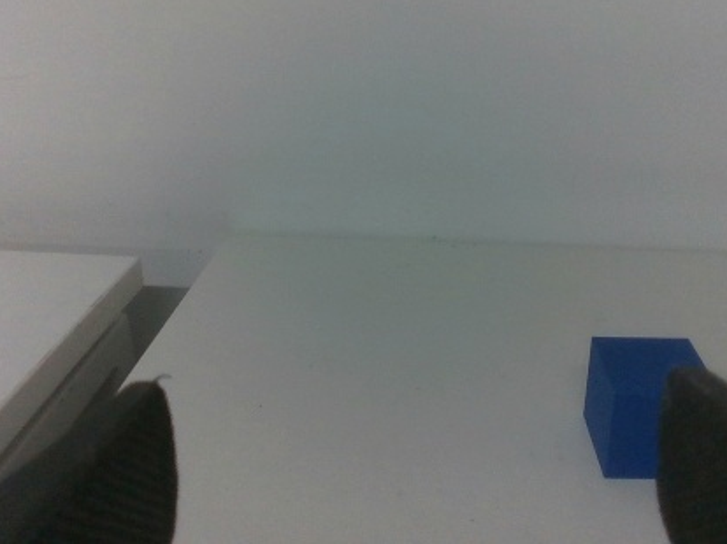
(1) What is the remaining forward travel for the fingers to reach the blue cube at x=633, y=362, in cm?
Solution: About 25.1 centimeters
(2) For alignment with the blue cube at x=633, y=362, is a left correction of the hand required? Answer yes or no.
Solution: No
